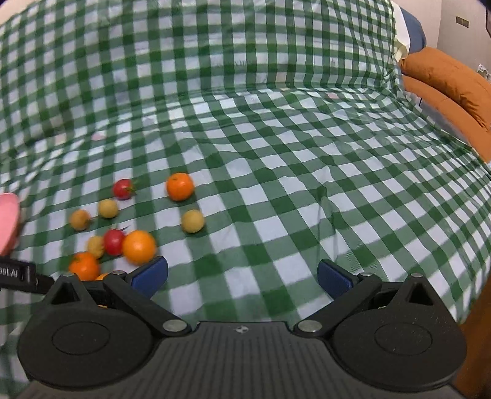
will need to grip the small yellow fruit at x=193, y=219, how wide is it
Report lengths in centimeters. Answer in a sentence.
The small yellow fruit at x=193, y=219 measures 2.7 cm across.

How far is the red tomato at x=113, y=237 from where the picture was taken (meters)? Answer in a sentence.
The z-distance from the camera to the red tomato at x=113, y=237 is 0.237 m.

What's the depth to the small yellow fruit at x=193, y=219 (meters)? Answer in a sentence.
The camera sees the small yellow fruit at x=193, y=219 at a depth of 0.261 m.

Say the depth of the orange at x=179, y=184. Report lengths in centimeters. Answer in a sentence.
The camera is separated from the orange at x=179, y=184 by 29.2 cm.

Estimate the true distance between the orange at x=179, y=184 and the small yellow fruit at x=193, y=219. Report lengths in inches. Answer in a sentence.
As the crow flies, the orange at x=179, y=184 to the small yellow fruit at x=193, y=219 is 2.3 in.

